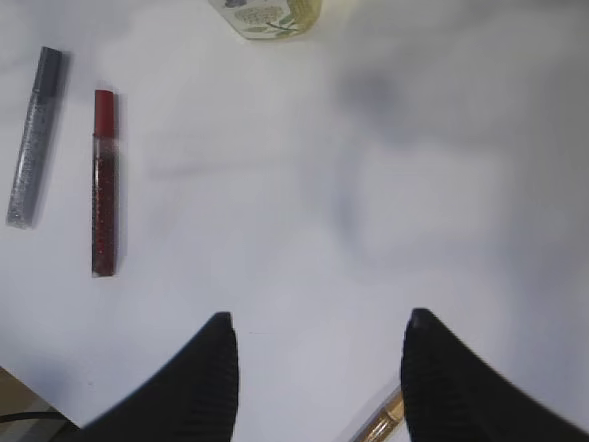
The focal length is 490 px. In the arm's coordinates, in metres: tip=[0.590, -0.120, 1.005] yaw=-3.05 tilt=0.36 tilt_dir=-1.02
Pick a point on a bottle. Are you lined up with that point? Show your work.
Bottle: at (256, 19)
Going straight down, the gripper lands at: (363, 225)
Gap right in the image ≈ -0.061 m
Gap up in the image ≈ 0.124 m
Image right, in the arm's axes = (cos(yaw), sin(yaw)) = (cos(-3.05), sin(-3.05)) = (-0.996, -0.091)
Image up, in the arm's axes = (-sin(yaw), cos(yaw)) = (0.091, -0.996)
Move = gap right × image right + gap up × image up = -0.061 × (-0.996, -0.091) + 0.124 × (0.091, -0.996) = (0.072, -0.118) m
Target = tip + move = (0.590, -0.120) + (0.072, -0.118) = (0.662, -0.238) m
Length of the move = √(0.072² + (-0.118)²) = 0.138 m
Lined up (within 0.02 m)? 0.138 ≥ 0.02, so no
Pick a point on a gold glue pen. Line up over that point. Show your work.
Gold glue pen: at (390, 415)
Going straight down, the gripper lands at: (363, 225)
Gap right in the image ≈ 0.020 m
Gap up in the image ≈ -0.121 m
Image right, in the arm's axes = (cos(yaw), sin(yaw)) = (cos(-3.05), sin(-3.05)) = (-0.996, -0.091)
Image up, in the arm's axes = (-sin(yaw), cos(yaw)) = (0.091, -0.996)
Move = gap right × image right + gap up × image up = 0.020 × (-0.996, -0.091) + (-0.121) × (0.091, -0.996) = (-0.031, 0.119) m
Target = tip + move = (0.590, -0.120) + (-0.031, 0.119) = (0.559, -0.001) m
Length of the move = √((-0.031)² + 0.119²) = 0.123 m
Lined up to begin with (within 0.02 m)? 0.123 ≥ 0.02, so no
